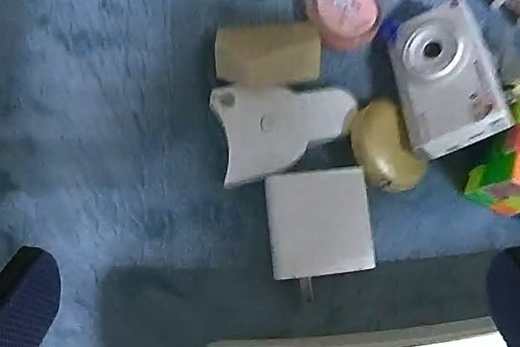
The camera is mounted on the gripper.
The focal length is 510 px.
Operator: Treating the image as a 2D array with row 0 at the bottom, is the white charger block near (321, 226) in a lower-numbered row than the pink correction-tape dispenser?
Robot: yes
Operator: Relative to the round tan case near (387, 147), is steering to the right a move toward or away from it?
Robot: toward
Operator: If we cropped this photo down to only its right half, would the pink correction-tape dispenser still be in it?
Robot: yes
